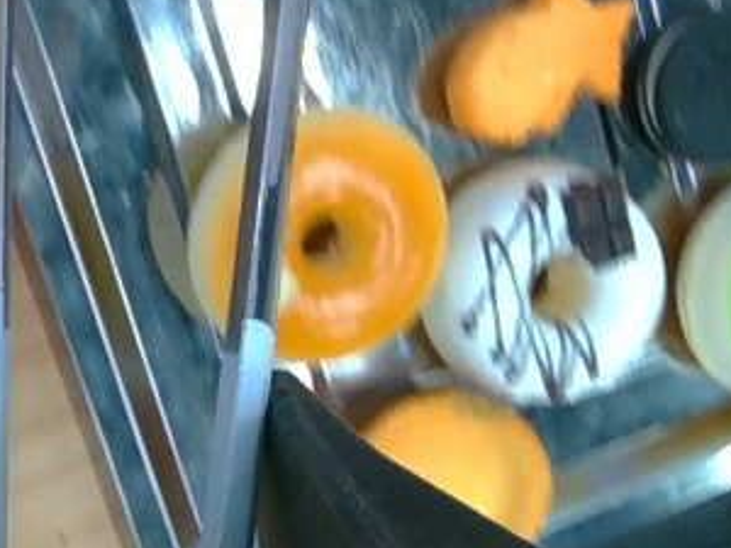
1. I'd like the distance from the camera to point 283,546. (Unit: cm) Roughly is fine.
I'd estimate 11 cm.
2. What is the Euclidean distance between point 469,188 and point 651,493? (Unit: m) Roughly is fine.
I'd say 0.12 m.
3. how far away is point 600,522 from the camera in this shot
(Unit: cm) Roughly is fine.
I'd estimate 35 cm.
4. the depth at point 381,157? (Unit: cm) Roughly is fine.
It's about 28 cm away.
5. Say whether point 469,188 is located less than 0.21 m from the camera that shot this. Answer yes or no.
No
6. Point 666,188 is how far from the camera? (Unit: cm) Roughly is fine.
I'd say 35 cm.
